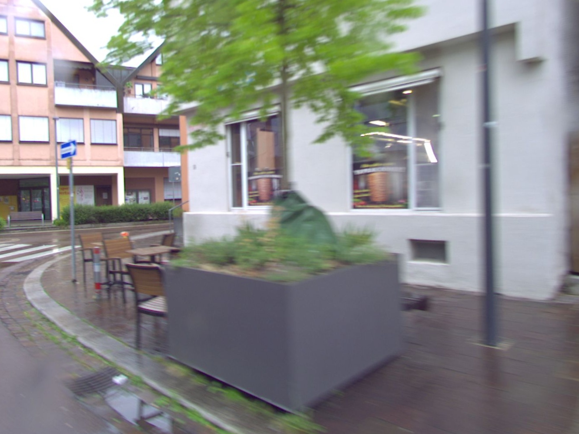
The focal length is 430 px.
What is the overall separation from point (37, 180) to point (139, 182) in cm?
873

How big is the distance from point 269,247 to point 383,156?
278 cm

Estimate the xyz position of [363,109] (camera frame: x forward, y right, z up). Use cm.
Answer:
(471, 77, 111)

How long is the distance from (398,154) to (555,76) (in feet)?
7.03

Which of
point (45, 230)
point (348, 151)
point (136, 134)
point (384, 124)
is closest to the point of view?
point (384, 124)

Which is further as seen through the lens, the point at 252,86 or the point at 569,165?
the point at 569,165

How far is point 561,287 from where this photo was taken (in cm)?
578

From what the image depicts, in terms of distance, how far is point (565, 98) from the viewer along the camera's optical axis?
593 cm

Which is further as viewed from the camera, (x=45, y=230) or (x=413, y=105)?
(x=45, y=230)

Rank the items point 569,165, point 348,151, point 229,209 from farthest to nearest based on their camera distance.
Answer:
point 229,209
point 348,151
point 569,165

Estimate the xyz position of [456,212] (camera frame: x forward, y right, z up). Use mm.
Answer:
(6267, 2250, 68)

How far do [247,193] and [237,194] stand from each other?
0.50 meters

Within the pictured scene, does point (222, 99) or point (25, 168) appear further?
point (25, 168)

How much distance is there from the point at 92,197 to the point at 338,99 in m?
27.6

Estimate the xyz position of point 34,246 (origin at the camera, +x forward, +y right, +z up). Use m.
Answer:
(14.60, -9.14, -1.05)

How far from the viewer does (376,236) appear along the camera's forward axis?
373 centimetres

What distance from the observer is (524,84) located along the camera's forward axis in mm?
5800

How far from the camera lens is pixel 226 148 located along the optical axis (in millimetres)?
9224

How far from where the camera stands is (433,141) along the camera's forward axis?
662cm

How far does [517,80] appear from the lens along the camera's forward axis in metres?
5.87

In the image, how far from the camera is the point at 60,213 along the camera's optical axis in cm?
2383

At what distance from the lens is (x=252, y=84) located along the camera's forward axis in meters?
2.87

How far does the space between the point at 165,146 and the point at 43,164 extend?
11929mm
